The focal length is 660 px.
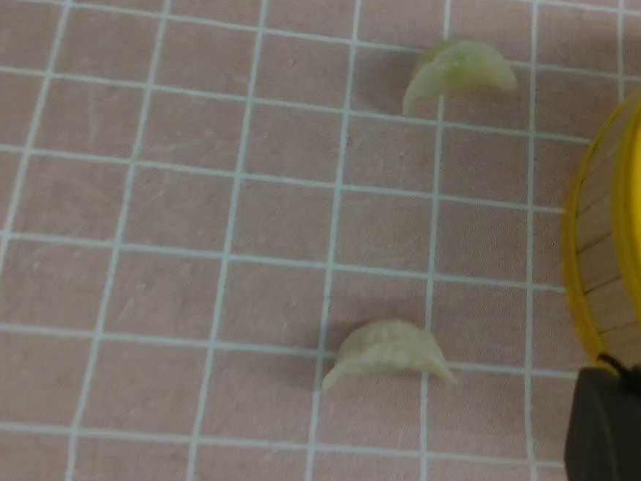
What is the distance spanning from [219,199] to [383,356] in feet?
0.35

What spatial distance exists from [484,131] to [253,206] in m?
0.12

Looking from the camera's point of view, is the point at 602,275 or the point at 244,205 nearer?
the point at 602,275

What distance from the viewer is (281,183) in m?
0.32

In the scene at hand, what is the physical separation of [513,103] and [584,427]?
26.2cm

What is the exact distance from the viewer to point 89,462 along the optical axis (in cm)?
27.9

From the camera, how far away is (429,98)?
1.110 ft

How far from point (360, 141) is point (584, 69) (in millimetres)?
130

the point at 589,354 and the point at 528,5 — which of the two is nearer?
the point at 589,354

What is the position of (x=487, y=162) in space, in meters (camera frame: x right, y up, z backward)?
(0.084, 0.039, -0.329)

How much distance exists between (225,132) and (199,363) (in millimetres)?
112

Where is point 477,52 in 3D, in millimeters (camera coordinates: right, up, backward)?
(82, 98, -345)

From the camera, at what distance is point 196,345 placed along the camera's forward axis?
11.61 inches

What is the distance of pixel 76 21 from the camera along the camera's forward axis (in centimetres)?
34.0

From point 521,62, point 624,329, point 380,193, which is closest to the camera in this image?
point 624,329

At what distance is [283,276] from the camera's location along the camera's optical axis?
306mm

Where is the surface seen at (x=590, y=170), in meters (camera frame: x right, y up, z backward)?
(0.127, 0.033, -0.306)

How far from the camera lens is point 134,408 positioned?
0.937 feet

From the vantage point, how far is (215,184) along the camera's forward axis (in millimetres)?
318

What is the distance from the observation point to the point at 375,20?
1.150ft

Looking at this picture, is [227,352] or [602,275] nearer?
[602,275]

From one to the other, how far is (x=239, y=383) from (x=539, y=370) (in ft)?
0.45

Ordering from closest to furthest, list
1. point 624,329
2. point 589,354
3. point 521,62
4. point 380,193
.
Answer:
point 624,329 → point 589,354 → point 380,193 → point 521,62
